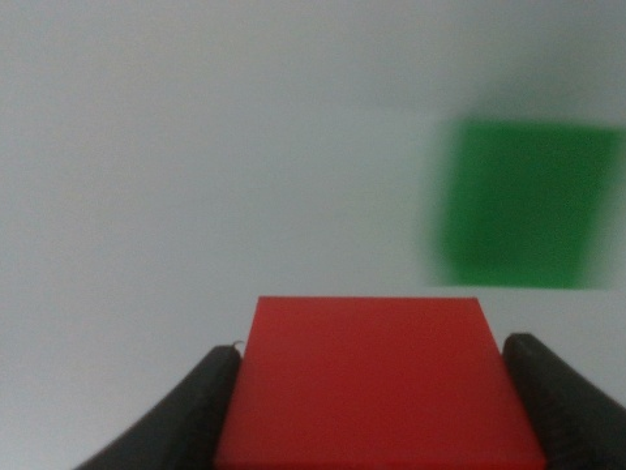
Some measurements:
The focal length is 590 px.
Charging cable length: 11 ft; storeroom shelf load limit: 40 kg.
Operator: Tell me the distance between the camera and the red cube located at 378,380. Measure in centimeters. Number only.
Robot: 11.2
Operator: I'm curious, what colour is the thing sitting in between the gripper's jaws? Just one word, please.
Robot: Red
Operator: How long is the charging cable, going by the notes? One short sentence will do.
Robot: The charging cable is 11 ft long.
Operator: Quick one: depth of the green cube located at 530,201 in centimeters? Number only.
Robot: 18.2
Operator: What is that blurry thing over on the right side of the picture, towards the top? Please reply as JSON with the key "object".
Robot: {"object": "green block"}
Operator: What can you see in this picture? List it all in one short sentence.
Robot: I can see a red block, a green block, two black gripper fingers and a pale surface.
